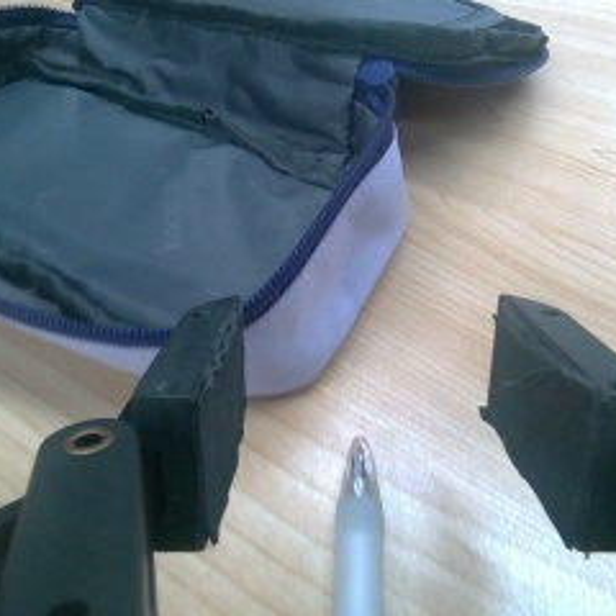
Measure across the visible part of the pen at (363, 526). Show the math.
True span ≈ 1.1 cm
Edges: (334, 526), (383, 526)
Span in pixels = 383 - 334 = 49 px
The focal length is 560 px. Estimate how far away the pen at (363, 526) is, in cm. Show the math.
Depth = focal length * true span / span in pixels = 560 * 1.1 / 49 = 12.6 cm
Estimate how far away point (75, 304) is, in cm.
16.9
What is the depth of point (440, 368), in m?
0.161
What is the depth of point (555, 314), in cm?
9.1
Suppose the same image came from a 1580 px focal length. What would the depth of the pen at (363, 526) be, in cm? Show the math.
Depth = focal length * true span / span in pixels = 1580 * 1.1 / 49 = 35.5 cm
